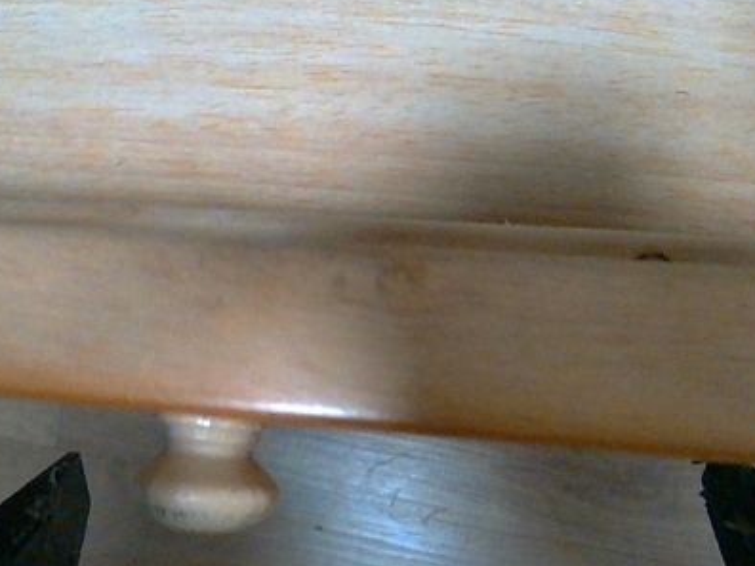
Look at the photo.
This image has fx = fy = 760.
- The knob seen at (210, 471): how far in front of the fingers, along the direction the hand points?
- approx. 9 mm
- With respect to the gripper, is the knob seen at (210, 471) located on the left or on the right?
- left
